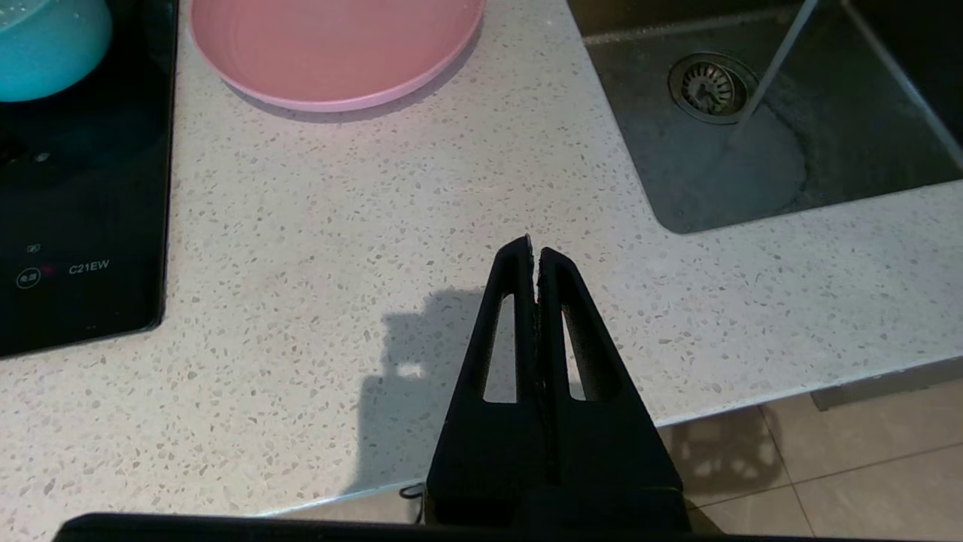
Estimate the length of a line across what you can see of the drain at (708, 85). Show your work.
Physical size ≈ 10.2 cm
Opposite edges: (674, 66), (744, 105)
Size in the image = sqrt((744 - 674)^2 + (105 - 66)^2) = 80 px
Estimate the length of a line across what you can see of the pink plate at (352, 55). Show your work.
Physical size ≈ 15.9 cm
Opposite edges: (203, 55), (457, 55)
Size in the image = 457 - 203 = 254 px
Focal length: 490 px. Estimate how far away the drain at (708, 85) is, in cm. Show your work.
Depth = focal length * physical size / size in the image = 490 * 10.2 / 80 = 62.5 cm
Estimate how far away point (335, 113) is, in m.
0.322
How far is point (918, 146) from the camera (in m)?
0.584
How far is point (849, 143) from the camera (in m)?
0.592
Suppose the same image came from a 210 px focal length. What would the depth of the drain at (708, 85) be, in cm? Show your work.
Depth = focal length * physical size / size in the image = 210 * 10.2 / 80 = 26.8 cm
